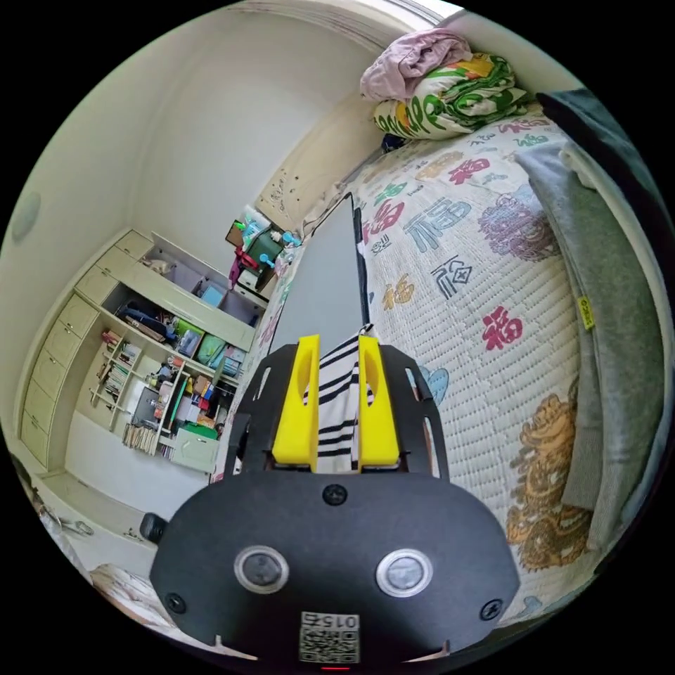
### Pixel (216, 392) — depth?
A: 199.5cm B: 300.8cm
B: 300.8cm

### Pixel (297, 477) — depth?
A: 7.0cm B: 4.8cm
B: 4.8cm

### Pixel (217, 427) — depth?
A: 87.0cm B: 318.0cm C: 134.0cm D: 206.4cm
B: 318.0cm

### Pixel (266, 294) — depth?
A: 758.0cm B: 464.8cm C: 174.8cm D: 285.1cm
D: 285.1cm

